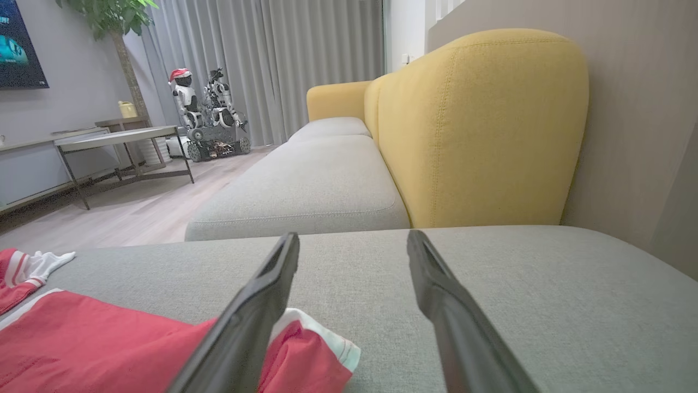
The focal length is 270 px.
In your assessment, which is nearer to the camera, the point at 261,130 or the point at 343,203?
the point at 343,203

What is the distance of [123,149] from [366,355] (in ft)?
10.647

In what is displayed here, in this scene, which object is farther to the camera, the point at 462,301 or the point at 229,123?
the point at 229,123

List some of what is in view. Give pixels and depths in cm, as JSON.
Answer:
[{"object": "yellow backrest", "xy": [480, 125], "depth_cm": 48.9}]

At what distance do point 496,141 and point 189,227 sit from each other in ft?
2.318

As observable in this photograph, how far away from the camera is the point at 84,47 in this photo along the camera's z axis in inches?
97.53

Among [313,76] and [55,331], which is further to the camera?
[313,76]

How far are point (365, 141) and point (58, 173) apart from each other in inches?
92.77

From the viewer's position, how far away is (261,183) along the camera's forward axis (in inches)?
30.60

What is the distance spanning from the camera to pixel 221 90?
3.110 metres

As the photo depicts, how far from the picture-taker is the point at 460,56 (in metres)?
0.474

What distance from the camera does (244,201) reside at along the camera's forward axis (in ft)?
2.256

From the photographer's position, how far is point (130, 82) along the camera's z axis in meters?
2.814

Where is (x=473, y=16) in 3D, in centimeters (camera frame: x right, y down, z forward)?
(46.5, -76.2, 98.6)

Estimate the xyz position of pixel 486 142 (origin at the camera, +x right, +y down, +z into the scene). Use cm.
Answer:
(25.5, -14.3, 49.9)

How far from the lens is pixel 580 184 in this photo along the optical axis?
537mm

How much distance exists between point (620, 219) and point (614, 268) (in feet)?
0.732

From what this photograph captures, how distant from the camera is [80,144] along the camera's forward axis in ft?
5.591
